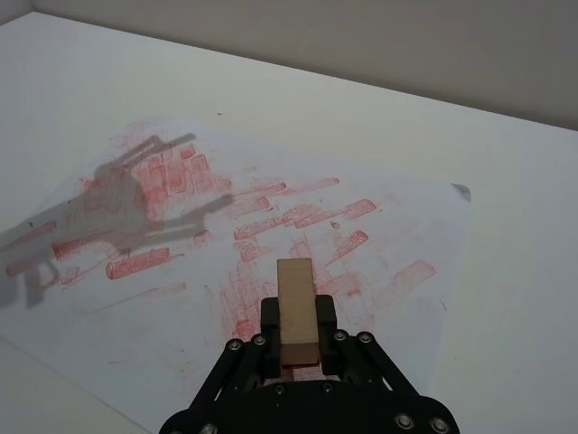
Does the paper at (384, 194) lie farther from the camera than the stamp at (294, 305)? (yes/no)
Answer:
Yes
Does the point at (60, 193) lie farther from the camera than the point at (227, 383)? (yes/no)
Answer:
Yes
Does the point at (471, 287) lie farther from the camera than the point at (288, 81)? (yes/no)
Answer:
No
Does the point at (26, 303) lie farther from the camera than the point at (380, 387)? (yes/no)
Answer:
Yes
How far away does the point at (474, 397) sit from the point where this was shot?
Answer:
Roughly 6.5in from the viewpoint.
